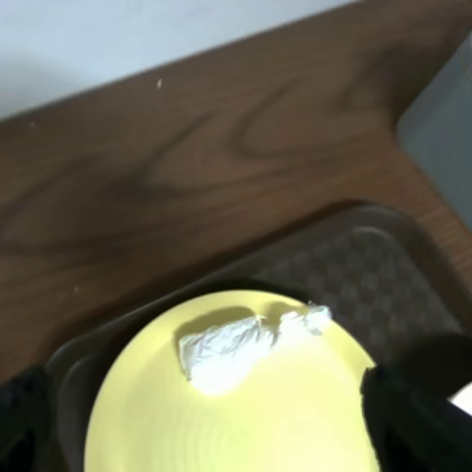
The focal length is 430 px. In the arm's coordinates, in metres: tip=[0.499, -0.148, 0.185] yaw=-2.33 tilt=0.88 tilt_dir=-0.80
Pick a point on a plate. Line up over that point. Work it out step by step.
Plate: pixel (231, 426)
Where the gripper would land: (188, 413)
Gap right in the picture: about 0.027 m
Gap up in the picture: about -0.008 m
Picture right, in the arm's axes = (cos(yaw), sin(yaw)) = (cos(-2.33), sin(-2.33)) = (-0.688, -0.725)
Picture up, in the arm's axes = (-sin(yaw), cos(yaw)) = (0.725, -0.688)
Move = gap right * picture right + gap up * picture up = 0.027 * (-0.688, -0.725) + (-0.008) * (0.725, -0.688) = (-0.024, -0.014) m
Target = tip + move = (0.499, -0.148) + (-0.024, -0.014) = (0.475, -0.162) m
Length of the move = sqrt((-0.024)^2 + (-0.014)^2) = 0.028 m
Lined up before moving (within 0.02 m)? 0.028 >= 0.02, so no
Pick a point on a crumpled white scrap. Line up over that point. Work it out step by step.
Crumpled white scrap: pixel (237, 344)
Where the gripper would land: (188, 413)
Gap right in the picture: about 0.029 m
Gap up in the picture: about 0.040 m
Picture right, in the arm's axes = (cos(yaw), sin(yaw)) = (cos(-2.33), sin(-2.33)) = (-0.688, -0.725)
Picture up, in the arm's axes = (-sin(yaw), cos(yaw)) = (0.725, -0.688)
Move = gap right * picture right + gap up * picture up = 0.029 * (-0.688, -0.725) + 0.040 * (0.725, -0.688) = (0.009, -0.049) m
Target = tip + move = (0.499, -0.148) + (0.009, -0.049) = (0.508, -0.197) m
Length of the move = sqrt(0.009^2 + (-0.049)^2) = 0.050 m
Lined up before moving (within 0.02 m)? 0.050 >= 0.02, so no
